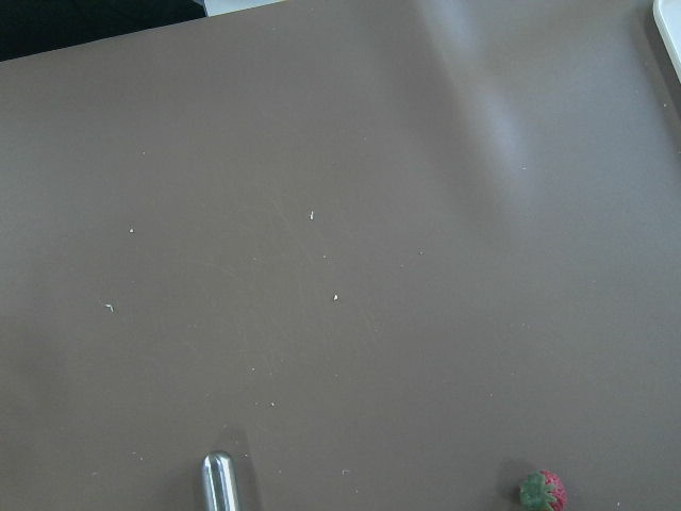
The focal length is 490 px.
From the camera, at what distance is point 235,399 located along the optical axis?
383 mm

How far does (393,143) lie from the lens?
1.421ft

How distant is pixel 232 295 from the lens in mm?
398

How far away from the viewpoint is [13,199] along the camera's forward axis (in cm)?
40.2

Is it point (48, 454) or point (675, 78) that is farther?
point (675, 78)

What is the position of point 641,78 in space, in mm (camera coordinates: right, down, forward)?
(282, -169, 462)

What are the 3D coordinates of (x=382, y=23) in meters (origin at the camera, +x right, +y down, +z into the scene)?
(0.038, -0.216, 0.455)

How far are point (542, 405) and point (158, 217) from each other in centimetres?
34.6

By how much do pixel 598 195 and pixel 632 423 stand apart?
0.632 ft

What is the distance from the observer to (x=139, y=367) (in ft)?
1.256

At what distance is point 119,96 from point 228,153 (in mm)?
107

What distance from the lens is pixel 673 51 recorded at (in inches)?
18.15

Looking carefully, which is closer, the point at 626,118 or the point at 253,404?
the point at 253,404

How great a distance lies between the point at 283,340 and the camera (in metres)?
0.394

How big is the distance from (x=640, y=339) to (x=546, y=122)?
0.203 metres

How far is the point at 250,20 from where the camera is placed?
0.447 m

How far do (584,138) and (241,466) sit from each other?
1.323 feet

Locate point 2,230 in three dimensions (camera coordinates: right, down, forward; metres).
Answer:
(-0.272, -0.022, 0.396)

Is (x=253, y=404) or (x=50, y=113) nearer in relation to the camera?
(x=253, y=404)

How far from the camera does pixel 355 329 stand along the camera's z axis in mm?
399

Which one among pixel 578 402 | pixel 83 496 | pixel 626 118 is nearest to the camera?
pixel 83 496

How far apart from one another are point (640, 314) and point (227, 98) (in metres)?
0.398

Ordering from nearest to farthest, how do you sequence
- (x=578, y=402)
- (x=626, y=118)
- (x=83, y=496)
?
(x=83, y=496)
(x=578, y=402)
(x=626, y=118)
